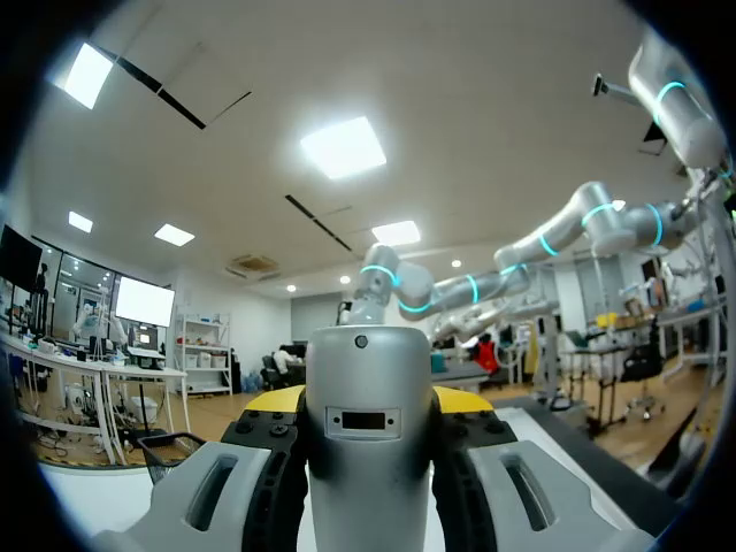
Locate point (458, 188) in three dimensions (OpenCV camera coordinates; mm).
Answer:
(971, -1106, 2536)

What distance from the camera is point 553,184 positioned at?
2247 mm

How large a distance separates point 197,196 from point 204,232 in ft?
3.011

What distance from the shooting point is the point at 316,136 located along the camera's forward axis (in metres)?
1.679

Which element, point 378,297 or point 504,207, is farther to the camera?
point 504,207

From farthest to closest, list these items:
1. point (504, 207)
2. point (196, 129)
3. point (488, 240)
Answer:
1. point (488, 240)
2. point (504, 207)
3. point (196, 129)

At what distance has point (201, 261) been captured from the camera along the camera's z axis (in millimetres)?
3821

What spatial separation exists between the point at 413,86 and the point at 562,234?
1.570 m

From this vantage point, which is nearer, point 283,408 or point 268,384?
point 283,408

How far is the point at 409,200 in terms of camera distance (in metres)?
2.786

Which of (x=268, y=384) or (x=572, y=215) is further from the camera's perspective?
(x=268, y=384)

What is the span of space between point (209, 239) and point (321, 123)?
268.6 cm

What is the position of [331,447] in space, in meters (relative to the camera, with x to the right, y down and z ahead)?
(-0.015, 0.057, 0.070)

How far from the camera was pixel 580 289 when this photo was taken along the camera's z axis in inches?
151.18

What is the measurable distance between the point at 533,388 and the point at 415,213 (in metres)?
3.342

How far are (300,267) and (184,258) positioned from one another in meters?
2.383

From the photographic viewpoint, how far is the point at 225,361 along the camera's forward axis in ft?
13.555

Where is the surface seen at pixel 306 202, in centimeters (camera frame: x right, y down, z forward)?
(-79.3, -95.7, 269.1)

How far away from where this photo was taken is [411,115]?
5.311ft

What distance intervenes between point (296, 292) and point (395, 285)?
209.05 inches

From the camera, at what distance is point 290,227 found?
3156mm

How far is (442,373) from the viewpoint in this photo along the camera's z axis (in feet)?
5.939

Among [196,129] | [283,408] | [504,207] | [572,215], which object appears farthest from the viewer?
[504,207]
